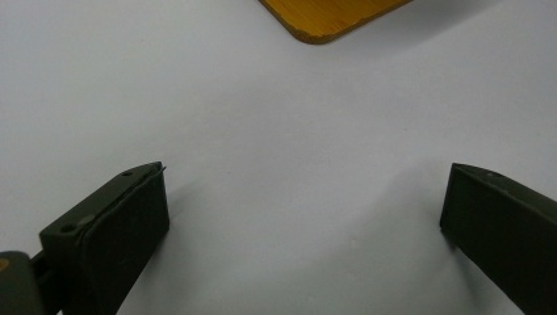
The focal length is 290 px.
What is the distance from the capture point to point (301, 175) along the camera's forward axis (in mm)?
102

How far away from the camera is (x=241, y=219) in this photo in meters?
0.095

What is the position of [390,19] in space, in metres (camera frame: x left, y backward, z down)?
(-0.054, -0.138, -0.067)

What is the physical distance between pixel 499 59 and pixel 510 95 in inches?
0.78

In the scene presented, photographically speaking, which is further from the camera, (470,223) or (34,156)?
(34,156)

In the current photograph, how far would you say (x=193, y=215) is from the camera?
0.315ft

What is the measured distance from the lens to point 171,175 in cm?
10.2

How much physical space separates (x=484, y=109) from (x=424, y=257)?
68 millimetres

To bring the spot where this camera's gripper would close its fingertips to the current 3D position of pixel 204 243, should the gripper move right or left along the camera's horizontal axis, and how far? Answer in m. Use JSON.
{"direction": "left", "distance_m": 0.034}

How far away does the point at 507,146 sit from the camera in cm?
10.8

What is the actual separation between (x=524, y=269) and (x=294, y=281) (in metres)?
0.056

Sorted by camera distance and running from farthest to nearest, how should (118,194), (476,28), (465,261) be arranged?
(476,28) > (465,261) > (118,194)

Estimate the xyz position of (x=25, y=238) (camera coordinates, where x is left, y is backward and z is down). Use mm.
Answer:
(83, -93, 26)

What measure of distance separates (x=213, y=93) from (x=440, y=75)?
3.85 inches

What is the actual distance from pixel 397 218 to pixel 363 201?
0.040ft

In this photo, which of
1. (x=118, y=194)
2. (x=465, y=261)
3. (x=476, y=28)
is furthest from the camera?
(x=476, y=28)

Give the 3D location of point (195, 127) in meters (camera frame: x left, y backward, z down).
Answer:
(0.032, -0.111, -0.012)

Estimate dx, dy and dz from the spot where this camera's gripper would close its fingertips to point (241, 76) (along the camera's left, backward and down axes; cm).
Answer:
(2.6, -0.8, -4.2)

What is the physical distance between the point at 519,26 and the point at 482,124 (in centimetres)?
6.5

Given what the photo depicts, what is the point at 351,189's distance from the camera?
0.100 m

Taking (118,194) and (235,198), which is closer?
(118,194)

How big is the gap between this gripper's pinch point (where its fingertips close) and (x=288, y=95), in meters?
0.034

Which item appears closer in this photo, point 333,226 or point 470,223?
point 470,223

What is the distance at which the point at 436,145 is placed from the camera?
108 millimetres

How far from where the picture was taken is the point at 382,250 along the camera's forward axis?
0.091 metres

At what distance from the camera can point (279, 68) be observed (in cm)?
12.4

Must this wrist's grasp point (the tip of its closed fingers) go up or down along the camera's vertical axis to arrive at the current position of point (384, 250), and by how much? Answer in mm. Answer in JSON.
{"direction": "down", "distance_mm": 22}
